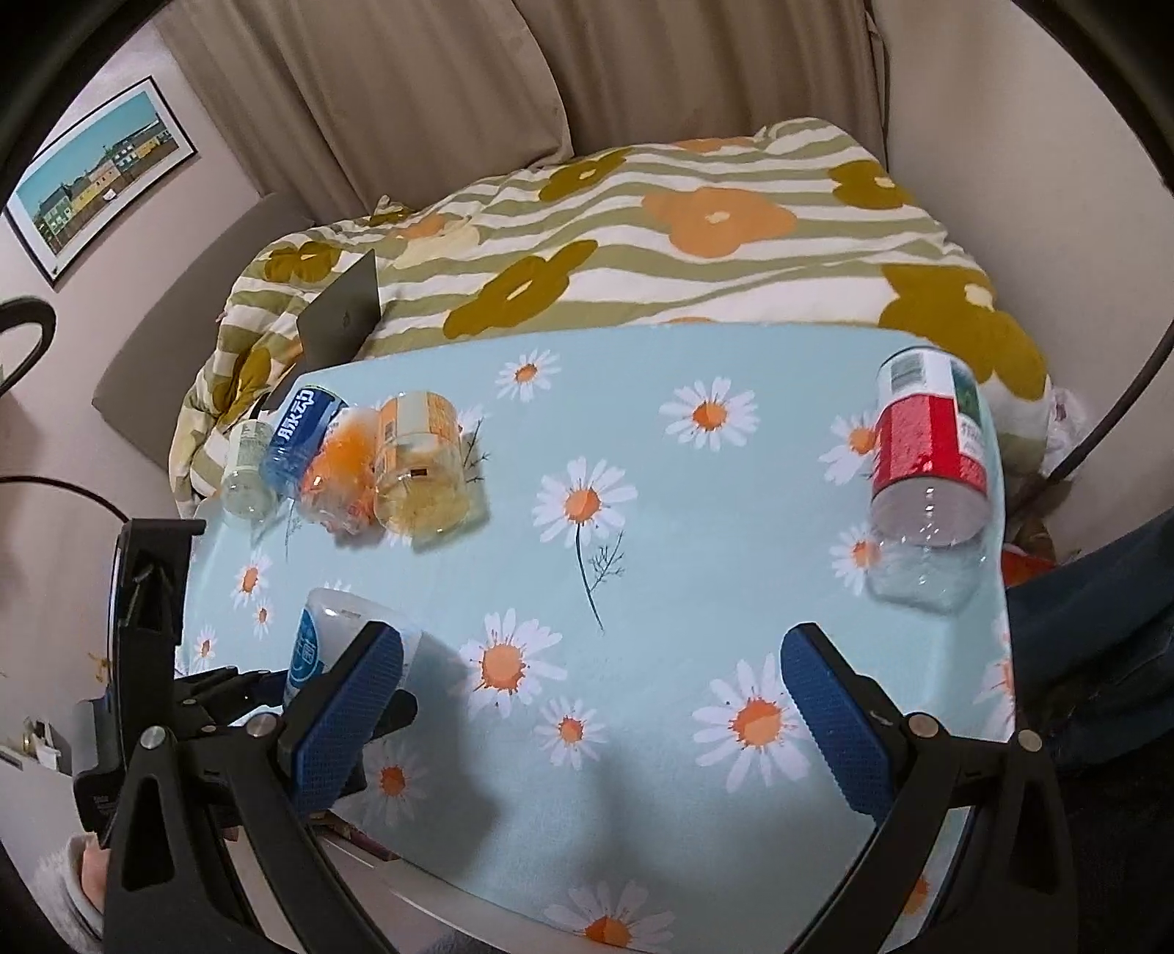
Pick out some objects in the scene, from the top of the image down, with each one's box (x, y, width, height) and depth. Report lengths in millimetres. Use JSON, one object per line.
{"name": "striped floral blanket", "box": [169, 119, 881, 395], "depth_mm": 646}
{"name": "black laptop", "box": [261, 251, 121, 160], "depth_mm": 763}
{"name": "clear plastic jar", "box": [867, 347, 125, 266], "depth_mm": 156}
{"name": "blue plastic bottle", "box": [260, 385, 86, 115], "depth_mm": 317}
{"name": "clear plastic jar", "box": [375, 392, 95, 144], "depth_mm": 249}
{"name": "orange snack bag", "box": [299, 407, 79, 128], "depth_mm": 273}
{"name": "clear plastic jar", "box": [220, 419, 57, 103], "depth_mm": 328}

